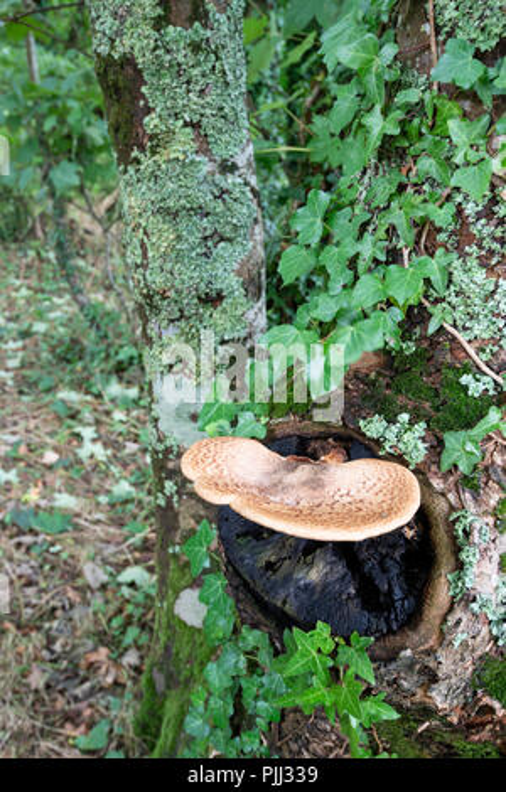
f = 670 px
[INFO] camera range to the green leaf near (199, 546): 767 millimetres
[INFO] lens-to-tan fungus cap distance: 615 millimetres
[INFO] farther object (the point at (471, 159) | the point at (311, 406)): The point at (311, 406)
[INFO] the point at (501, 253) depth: 602 millimetres
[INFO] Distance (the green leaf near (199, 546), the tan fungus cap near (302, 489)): 206 millimetres
